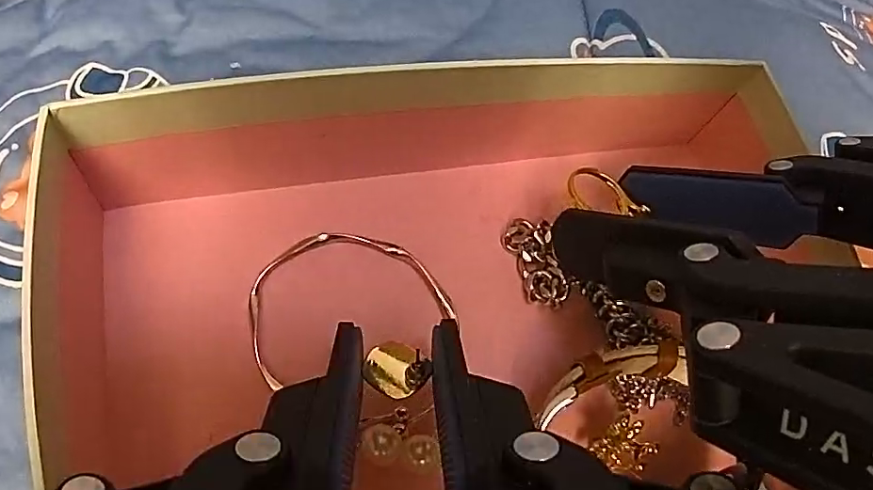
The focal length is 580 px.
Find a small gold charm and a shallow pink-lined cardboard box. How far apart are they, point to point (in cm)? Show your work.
Small gold charm: at (392, 371), depth ≈ 12.2 cm
Shallow pink-lined cardboard box: at (64, 232), depth ≈ 10.9 cm
Offset across the image ≈ 7.7 cm
Depth offset = 12.2 - 10.9 = 1.3 cm
Straight-line distance = √(offset across the image² + depth offset²) = √(7.7² + 1.3²) = 7.8 cm
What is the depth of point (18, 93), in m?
0.159
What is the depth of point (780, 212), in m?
0.118
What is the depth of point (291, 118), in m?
0.130
